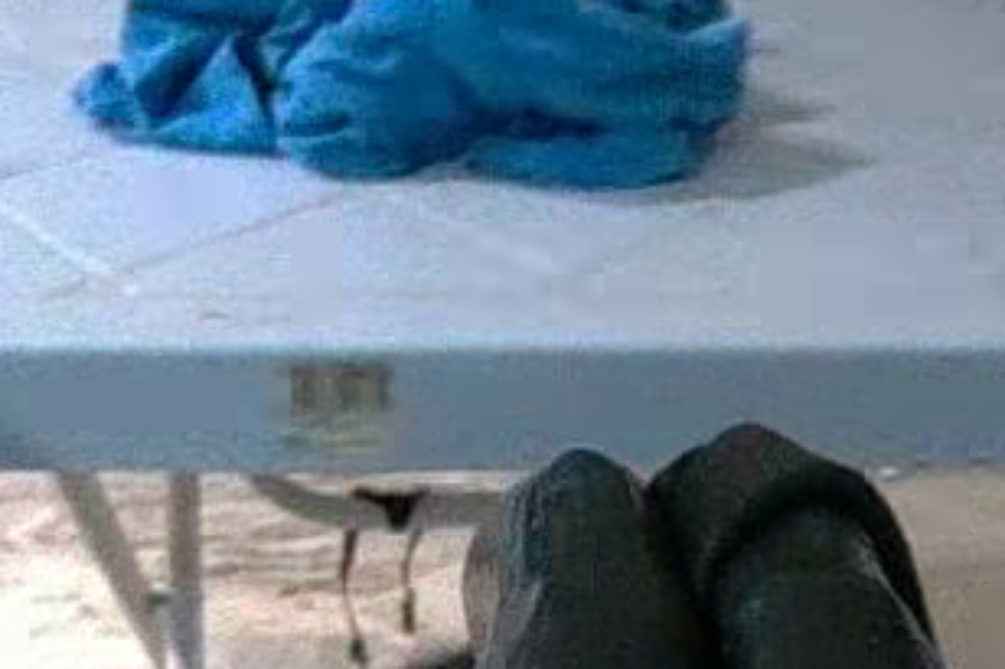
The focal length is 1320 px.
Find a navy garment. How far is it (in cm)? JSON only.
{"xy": [520, 34], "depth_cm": 46.7}
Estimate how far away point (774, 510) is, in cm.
8.3
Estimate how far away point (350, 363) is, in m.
0.37
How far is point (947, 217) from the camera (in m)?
0.46
